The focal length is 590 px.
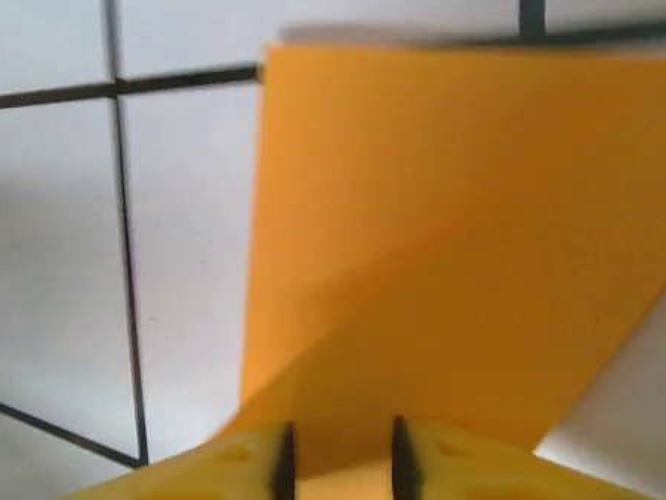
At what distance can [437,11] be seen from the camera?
9.7 centimetres

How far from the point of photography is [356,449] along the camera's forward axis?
0.111m

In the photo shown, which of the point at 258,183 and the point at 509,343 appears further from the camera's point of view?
the point at 258,183

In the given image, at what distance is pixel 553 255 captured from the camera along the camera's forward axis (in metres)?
0.089

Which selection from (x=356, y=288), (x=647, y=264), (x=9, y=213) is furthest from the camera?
(x=9, y=213)

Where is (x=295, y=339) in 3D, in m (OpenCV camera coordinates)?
(-0.007, 0.018, 0.117)

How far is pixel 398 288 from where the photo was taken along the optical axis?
0.104 meters

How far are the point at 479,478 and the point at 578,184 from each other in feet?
0.143

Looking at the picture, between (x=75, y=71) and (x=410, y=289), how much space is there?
0.108 metres

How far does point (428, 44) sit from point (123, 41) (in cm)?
7.9

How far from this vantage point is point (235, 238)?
129mm

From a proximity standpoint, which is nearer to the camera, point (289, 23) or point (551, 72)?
point (551, 72)

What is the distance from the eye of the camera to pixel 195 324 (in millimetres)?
141

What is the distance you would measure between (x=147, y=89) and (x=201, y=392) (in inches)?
2.89

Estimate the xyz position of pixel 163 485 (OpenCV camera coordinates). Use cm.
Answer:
(-2.0, 2.8, 7.2)

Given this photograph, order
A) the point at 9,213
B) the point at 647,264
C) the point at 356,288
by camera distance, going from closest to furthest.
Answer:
the point at 647,264 → the point at 356,288 → the point at 9,213

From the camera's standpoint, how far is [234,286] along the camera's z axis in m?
0.132

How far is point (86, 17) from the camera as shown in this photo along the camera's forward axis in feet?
0.477

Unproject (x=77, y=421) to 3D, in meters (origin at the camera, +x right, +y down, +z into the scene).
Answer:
(-0.076, 0.051, 0.176)

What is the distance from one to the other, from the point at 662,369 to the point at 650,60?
0.147ft

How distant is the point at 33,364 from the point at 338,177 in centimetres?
13.1

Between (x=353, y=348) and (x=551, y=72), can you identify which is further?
(x=353, y=348)

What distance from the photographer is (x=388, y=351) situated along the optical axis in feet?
0.346
